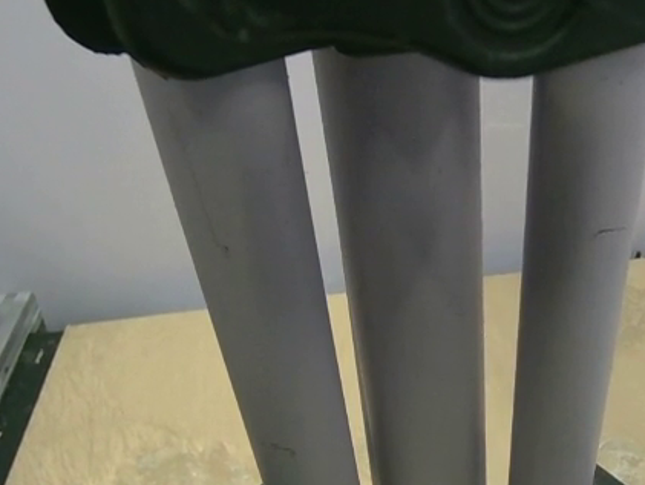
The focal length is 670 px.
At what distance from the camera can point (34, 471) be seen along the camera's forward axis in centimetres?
42.5

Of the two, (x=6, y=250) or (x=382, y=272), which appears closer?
(x=382, y=272)

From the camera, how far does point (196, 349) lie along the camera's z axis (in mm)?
510

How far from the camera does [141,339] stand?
0.53 metres

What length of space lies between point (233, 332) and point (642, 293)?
20.14 inches

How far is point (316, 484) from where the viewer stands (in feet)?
0.28

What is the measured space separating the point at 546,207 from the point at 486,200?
1.622ft

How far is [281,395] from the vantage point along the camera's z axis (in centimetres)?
8.0

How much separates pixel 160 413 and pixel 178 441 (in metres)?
0.03

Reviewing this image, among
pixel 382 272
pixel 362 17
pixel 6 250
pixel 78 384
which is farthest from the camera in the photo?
pixel 6 250

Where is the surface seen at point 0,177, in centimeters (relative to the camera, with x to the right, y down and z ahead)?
(-22.5, -4.5, 53.0)

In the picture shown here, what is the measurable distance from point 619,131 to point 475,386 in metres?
0.04

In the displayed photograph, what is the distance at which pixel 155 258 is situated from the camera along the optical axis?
568 mm

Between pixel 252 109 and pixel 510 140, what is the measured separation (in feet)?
1.61

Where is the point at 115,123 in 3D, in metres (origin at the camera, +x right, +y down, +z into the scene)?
(-0.142, -0.083, 0.513)

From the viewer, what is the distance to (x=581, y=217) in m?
0.07

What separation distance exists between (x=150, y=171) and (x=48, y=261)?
0.12 m

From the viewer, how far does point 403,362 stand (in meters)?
0.08

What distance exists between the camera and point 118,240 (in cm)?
55.9

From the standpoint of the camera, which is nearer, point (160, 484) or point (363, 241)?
point (363, 241)

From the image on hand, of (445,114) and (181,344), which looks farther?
(181,344)

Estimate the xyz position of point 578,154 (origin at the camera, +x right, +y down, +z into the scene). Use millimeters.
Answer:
(27, -10, 68)

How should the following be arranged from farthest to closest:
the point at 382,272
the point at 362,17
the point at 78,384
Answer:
the point at 78,384 > the point at 382,272 > the point at 362,17
